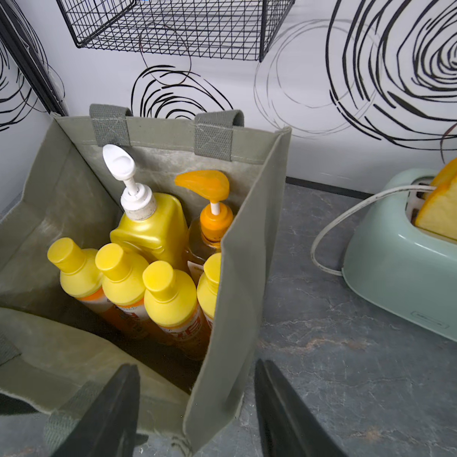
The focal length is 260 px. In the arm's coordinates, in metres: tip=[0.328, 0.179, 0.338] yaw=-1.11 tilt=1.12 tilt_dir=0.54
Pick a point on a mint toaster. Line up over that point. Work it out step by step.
Mint toaster: pixel (451, 277)
Going straight down, the gripper lands at: (234, 419)
Gap right in the image ≈ 0.252 m
Gap up in the image ≈ 0.115 m
Image right, in the arm's axes = (cos(yaw), sin(yaw)) = (cos(-1.11), sin(-1.11)) = (0.445, -0.896)
Image up, in the arm's axes = (-sin(yaw), cos(yaw)) = (0.896, 0.445)
Move = gap right × image right + gap up × image up = 0.252 × (0.445, -0.896) + 0.115 × (0.896, 0.445) = (0.215, -0.175) m
New position = tip + move = (0.328, 0.179) + (0.215, -0.175) = (0.543, 0.004) m
Length of the move = √(0.215² + (-0.175)²) = 0.277 m
Already lined up (within 0.02 m)? 0.277 ≥ 0.02, so no
